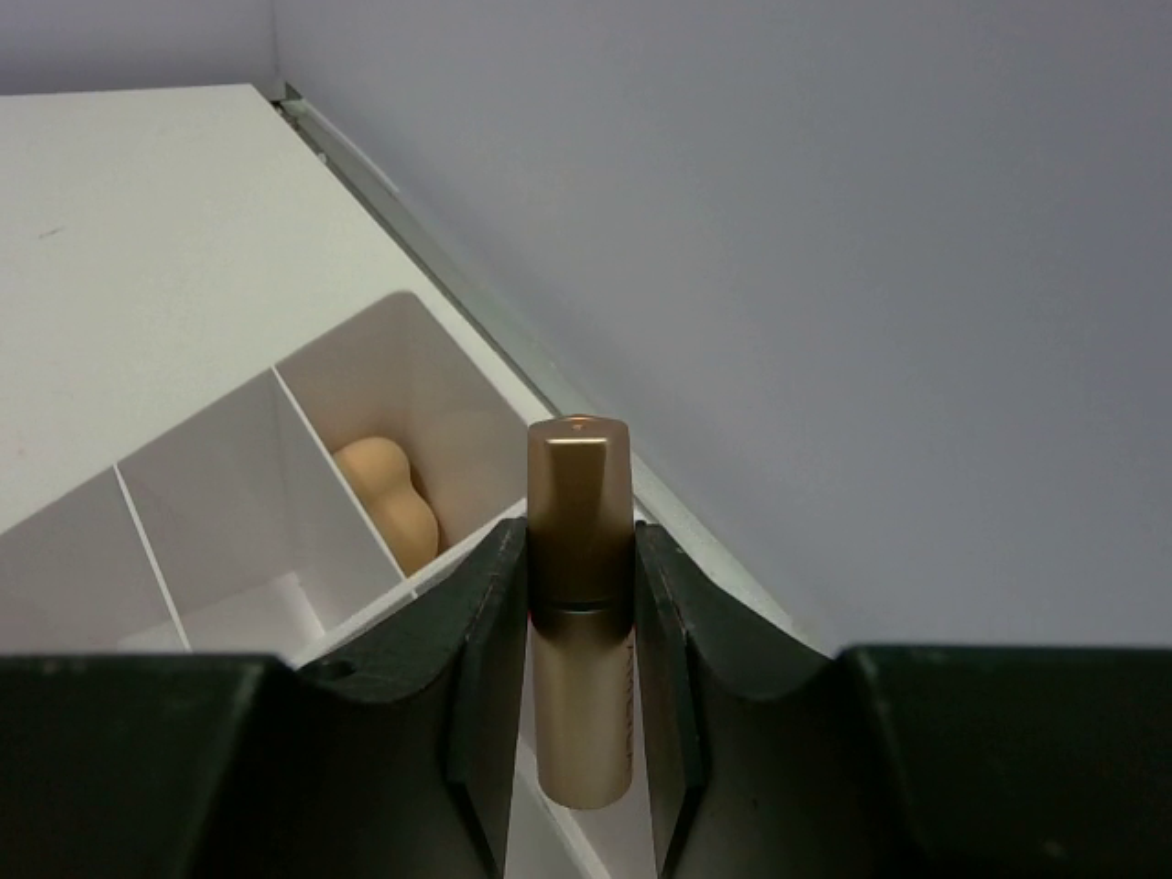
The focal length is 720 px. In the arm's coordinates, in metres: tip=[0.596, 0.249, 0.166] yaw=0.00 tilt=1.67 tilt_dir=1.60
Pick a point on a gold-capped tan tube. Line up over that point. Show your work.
Gold-capped tan tube: pixel (579, 453)
Where the gripper would land: (579, 537)
Error right in the image ≈ -0.007 m
Error up in the image ≈ -0.003 m
Image right, in the arm's axes = (cos(yaw), sin(yaw)) = (cos(0.00), sin(0.00)) = (1.000, 0.000)
Image up, in the arm's axes = (-sin(yaw), cos(yaw)) = (0.000, 1.000)
Move = error right * image right + error up * image up = -0.007 * (1.000, 0.000) + (-0.003) * (0.000, 1.000) = (-0.007, -0.003) m
Target = tip + move = (0.596, 0.249) + (-0.007, -0.003) = (0.589, 0.246) m
Length of the move = sqrt((-0.007)^2 + (-0.003)^2) = 0.008 m
Lined up before the move (within 0.02 m)? 0.008 < 0.02, so yes
